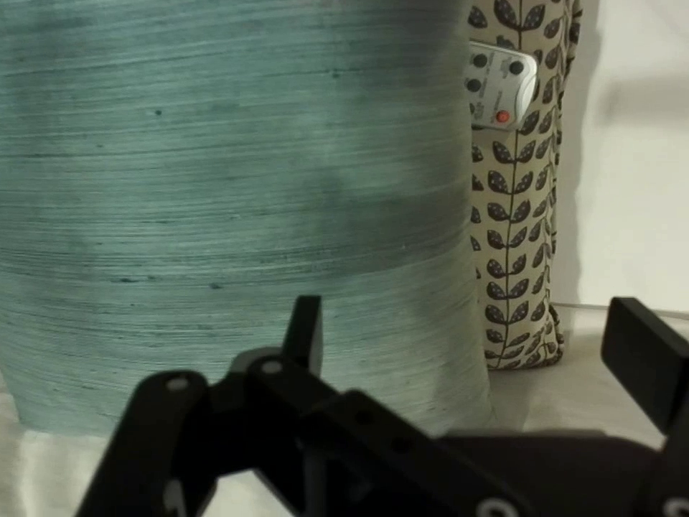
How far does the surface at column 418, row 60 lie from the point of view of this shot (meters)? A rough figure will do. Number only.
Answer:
0.22
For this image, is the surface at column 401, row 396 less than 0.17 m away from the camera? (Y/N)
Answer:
N
